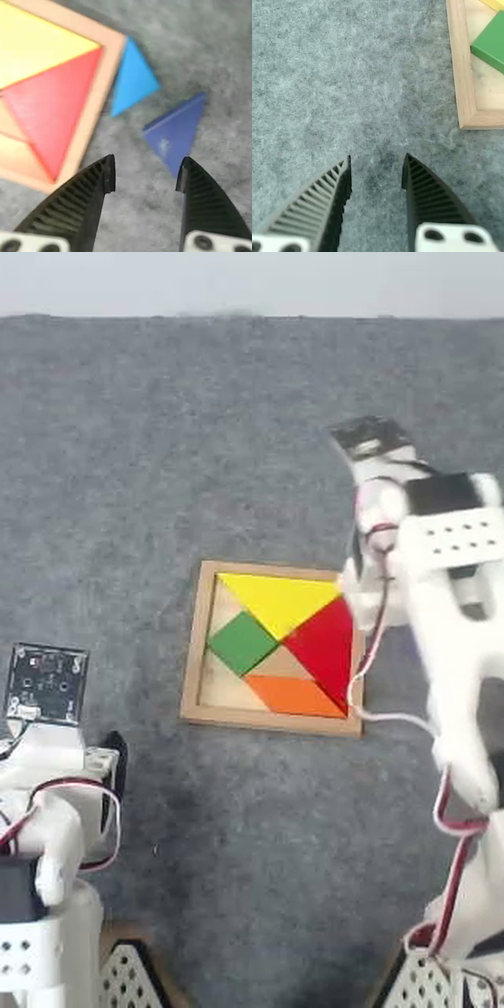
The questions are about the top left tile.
* **the dark blue triangle at pixel (176, 131)–the light blue triangle at pixel (134, 78) distance:** 0.04 m
* **the dark blue triangle at pixel (176, 131) depth estimate:** 0.16 m
* **camera range to the light blue triangle at pixel (134, 78):** 0.14 m
* **pixel (14, 196) depth:** 0.19 m
* **pixel (106, 240) range from camera:** 0.20 m
